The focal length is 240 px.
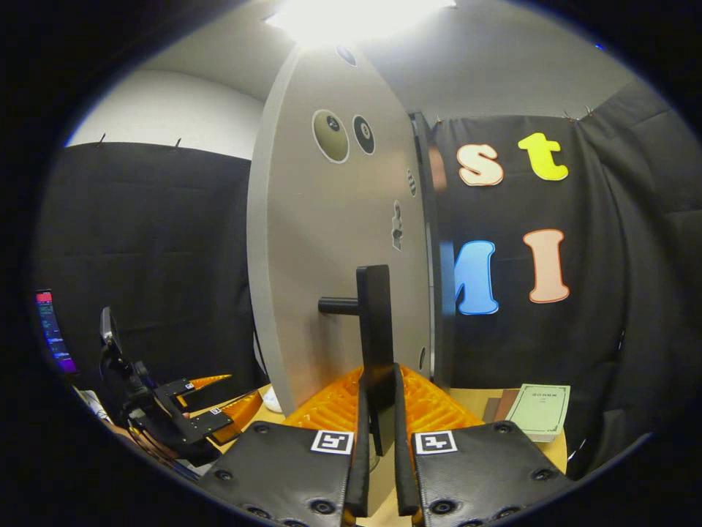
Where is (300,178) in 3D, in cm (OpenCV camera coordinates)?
(-2.7, -4.9, 10.9)

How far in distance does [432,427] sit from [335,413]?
42 millimetres

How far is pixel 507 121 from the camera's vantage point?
63.5 centimetres

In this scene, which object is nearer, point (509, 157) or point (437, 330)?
point (437, 330)

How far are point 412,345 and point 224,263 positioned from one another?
974 mm

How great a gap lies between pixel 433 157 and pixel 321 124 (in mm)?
378

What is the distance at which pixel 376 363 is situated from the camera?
0.349 ft

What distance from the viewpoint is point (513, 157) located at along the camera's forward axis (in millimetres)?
637

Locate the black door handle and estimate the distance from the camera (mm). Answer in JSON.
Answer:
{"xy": [375, 337], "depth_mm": 107}

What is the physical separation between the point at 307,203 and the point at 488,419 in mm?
768

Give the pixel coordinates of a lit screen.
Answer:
[55, 340]

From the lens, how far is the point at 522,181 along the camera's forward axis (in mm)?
624

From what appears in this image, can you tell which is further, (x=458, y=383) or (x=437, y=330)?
(x=458, y=383)

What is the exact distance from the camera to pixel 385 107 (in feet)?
0.80

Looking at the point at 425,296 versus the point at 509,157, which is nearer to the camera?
the point at 425,296

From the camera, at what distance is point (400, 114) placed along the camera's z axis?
305mm

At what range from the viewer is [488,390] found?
2.035 ft

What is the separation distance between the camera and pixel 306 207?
11.4cm

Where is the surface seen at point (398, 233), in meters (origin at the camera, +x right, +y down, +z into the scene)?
(0.052, -0.037, 0.247)
